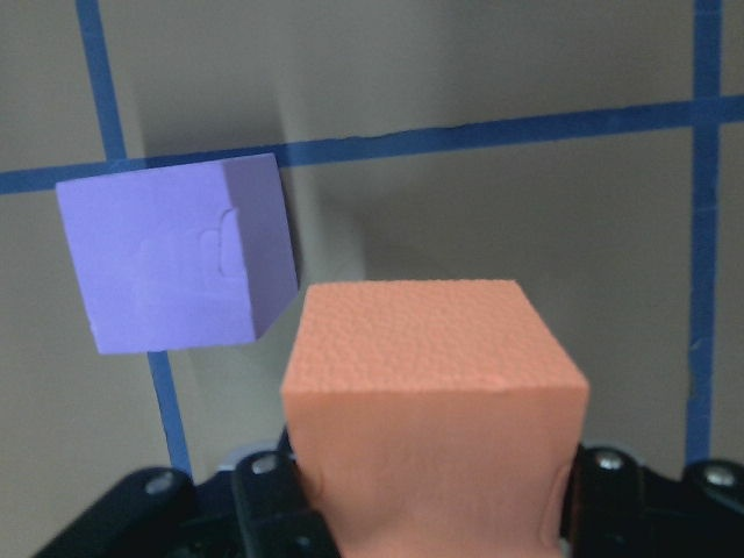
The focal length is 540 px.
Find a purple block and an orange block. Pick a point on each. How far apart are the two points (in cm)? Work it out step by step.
Purple block: at (181, 249), depth ~ 17.7 cm
Orange block: at (435, 400), depth ~ 10.7 cm
Offset across the image ~ 8.3 cm
Depth offset = 17.7 - 10.7 = 7.0 cm
Total distance = sqrt(offset across the image**2 + depth offset**2) = sqrt(8.3**2 + 7.0**2) = 10.9 cm
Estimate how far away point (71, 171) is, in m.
0.235
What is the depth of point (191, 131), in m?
0.226
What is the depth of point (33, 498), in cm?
28.1
